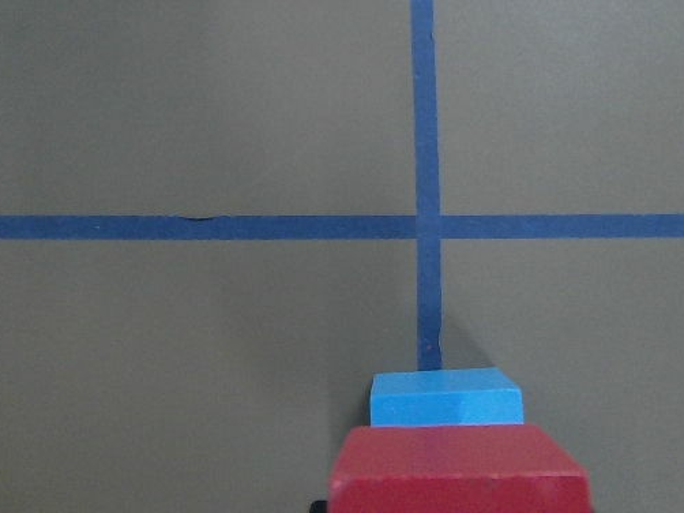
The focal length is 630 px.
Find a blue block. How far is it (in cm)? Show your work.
Location: (481, 396)
Opposite edges: (370, 399), (521, 395)
Size in pixels = √((521 − 370)² + (399 − 395)²) = 151 px
Real size ≈ 5.1 cm
Depth = focal length × real size ÷ size in pixels = 630 × 5.1 ÷ 151 = 21.3 cm
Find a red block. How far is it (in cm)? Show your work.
Location: (500, 468)
Opposite edges: (334, 468), (582, 468)
Size in pixels = 582 − 334 = 248 px
Real size ≈ 5.2 cm
Depth = focal length × real size ÷ size in pixels = 630 × 5.2 ÷ 248 = 13.2 cm
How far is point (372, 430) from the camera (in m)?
0.160
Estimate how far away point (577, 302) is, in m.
0.260
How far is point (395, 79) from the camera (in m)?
0.271
